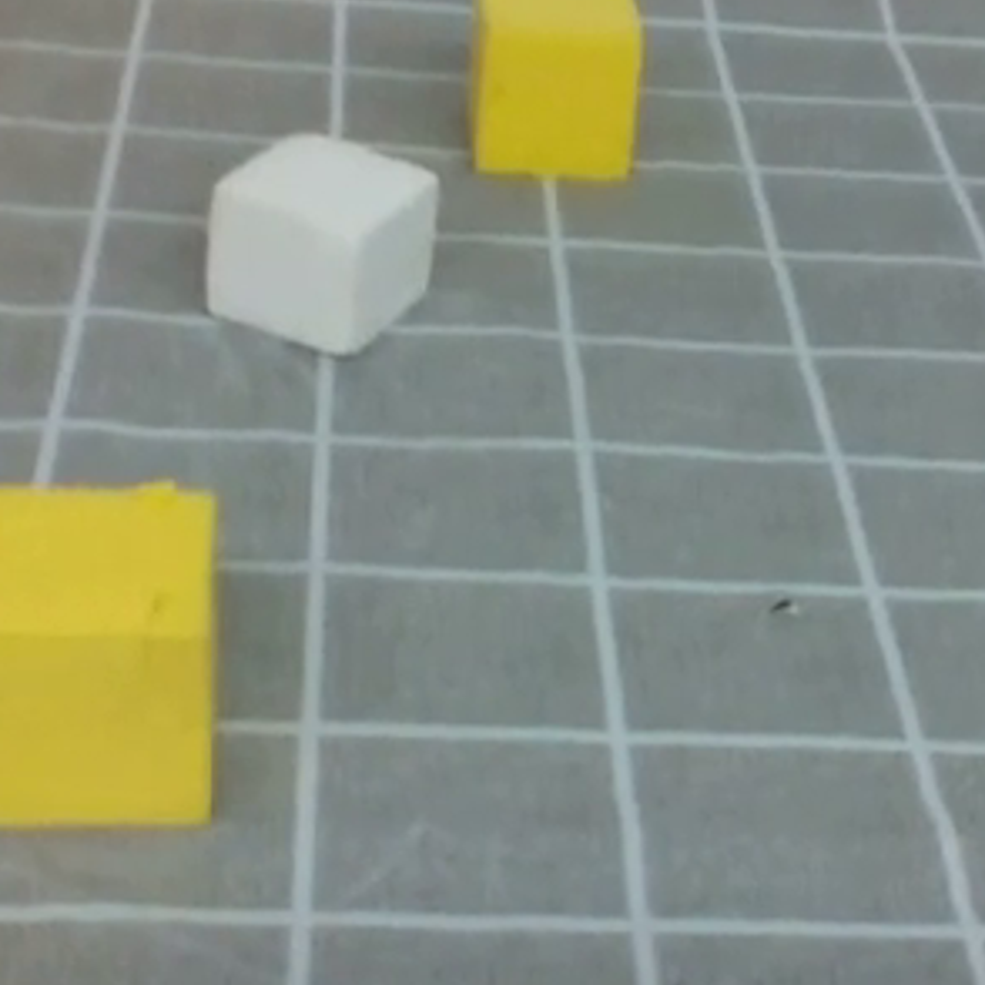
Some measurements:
A straight line from the white cube at (319,222) to the yellow cube at (78,608) would be 131 millimetres long.
The real-world width of the white cube at (319,222) is close to 46 millimetres.
Between the yellow cube at (78,608) and the white cube at (319,222), the greater distance from the camera belongs to the white cube.
